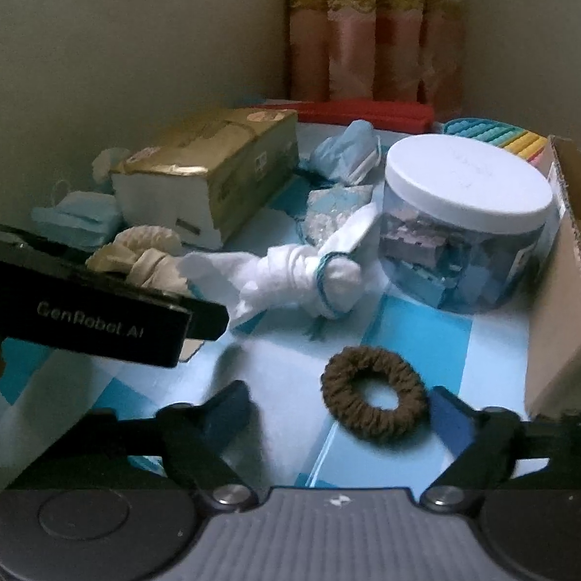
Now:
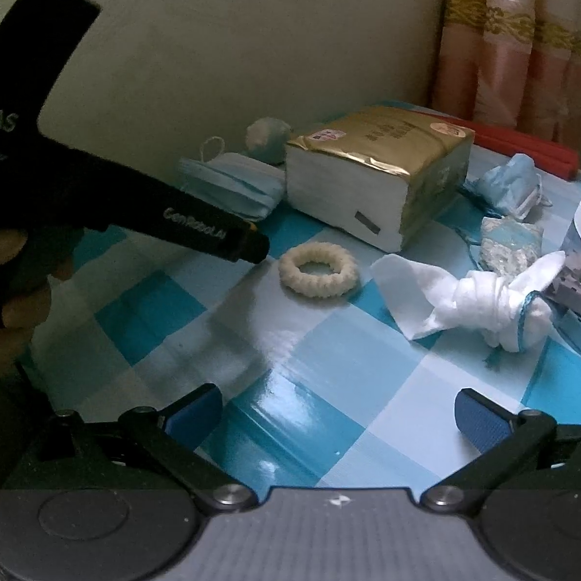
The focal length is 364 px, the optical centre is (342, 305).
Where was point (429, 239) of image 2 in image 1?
[258, 226]
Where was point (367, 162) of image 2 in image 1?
[170, 170]
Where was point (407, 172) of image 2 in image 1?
[205, 170]
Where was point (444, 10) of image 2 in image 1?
[289, 0]
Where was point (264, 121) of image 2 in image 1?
[107, 152]
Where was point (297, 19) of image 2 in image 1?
[129, 45]
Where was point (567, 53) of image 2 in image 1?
[418, 13]
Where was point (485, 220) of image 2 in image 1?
[310, 194]
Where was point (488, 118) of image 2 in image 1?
[344, 95]
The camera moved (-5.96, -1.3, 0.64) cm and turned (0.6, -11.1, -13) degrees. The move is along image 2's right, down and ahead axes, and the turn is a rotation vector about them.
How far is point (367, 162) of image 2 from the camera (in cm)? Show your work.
In image 1: (170, 170)
Lens distortion: too large to triangulate
Depth ≈ 20.3 cm
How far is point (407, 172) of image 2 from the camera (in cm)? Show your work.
In image 1: (205, 170)
Lens distortion: too large to triangulate
Depth ≈ 19.6 cm
